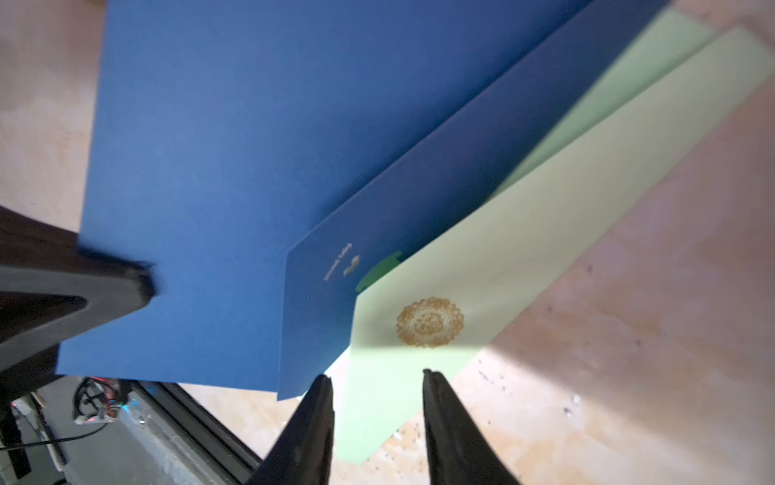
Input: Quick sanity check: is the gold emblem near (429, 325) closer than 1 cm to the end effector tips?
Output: No.
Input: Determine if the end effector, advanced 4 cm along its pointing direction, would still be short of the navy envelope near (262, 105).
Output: No.
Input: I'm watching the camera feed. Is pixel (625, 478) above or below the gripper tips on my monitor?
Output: Below.
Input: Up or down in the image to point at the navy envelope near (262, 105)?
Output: Up.
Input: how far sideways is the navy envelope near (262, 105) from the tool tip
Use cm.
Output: 3.3 cm left.
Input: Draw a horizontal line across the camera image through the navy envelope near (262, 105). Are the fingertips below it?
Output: Yes.
